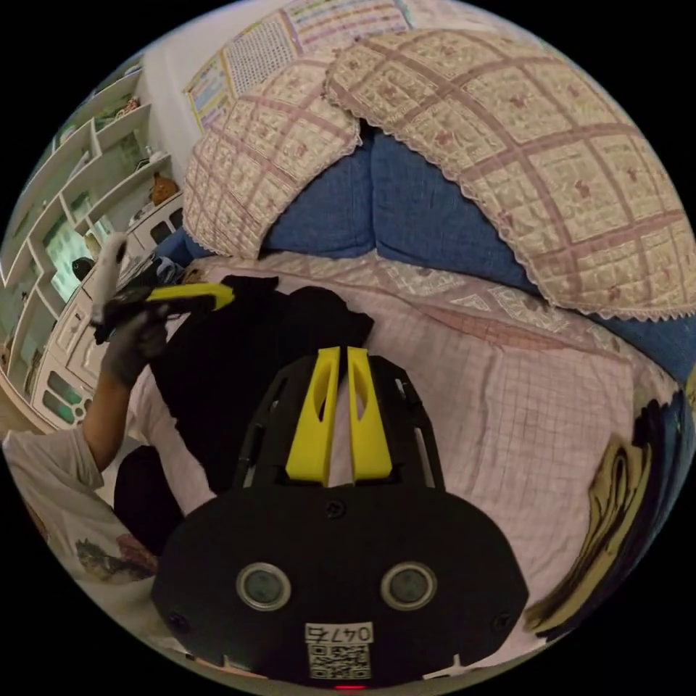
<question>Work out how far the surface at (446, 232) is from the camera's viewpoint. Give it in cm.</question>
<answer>30.7cm</answer>
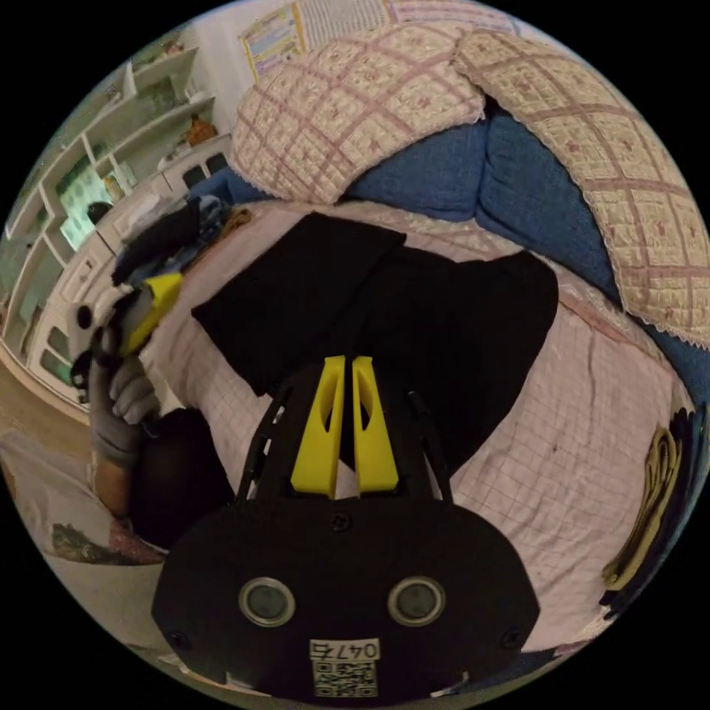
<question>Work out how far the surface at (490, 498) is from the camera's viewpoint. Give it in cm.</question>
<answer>17.7cm</answer>
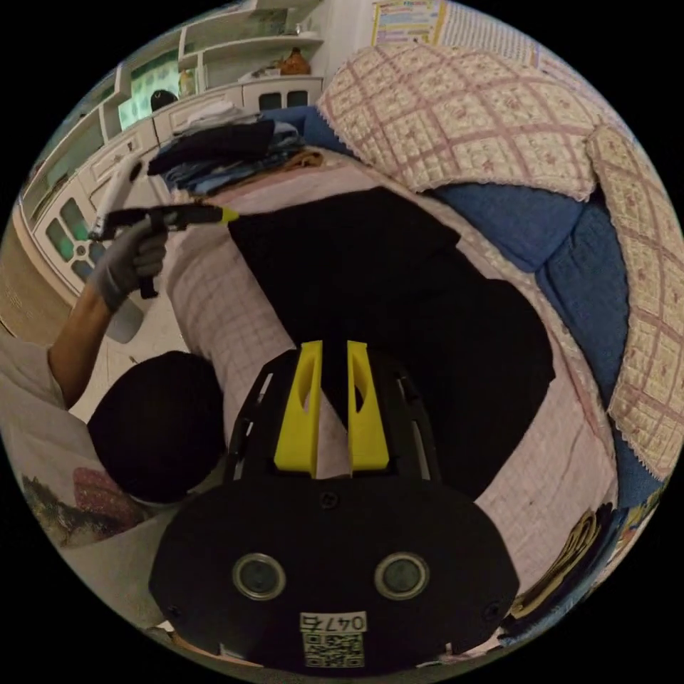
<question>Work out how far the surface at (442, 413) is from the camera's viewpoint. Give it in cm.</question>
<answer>21.6cm</answer>
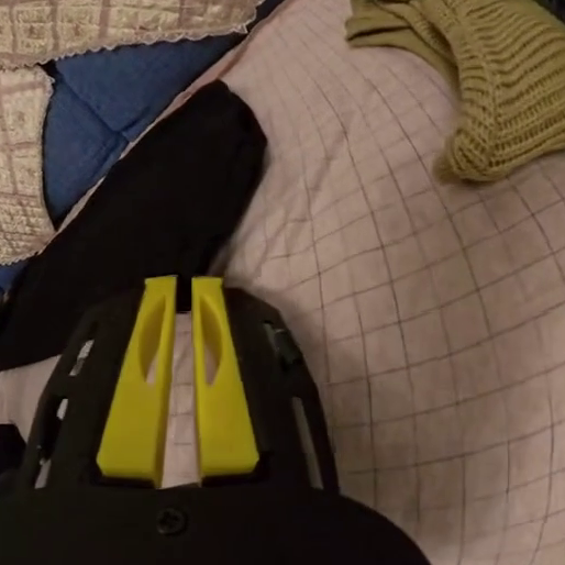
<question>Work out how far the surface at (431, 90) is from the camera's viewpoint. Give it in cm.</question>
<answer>19.2cm</answer>
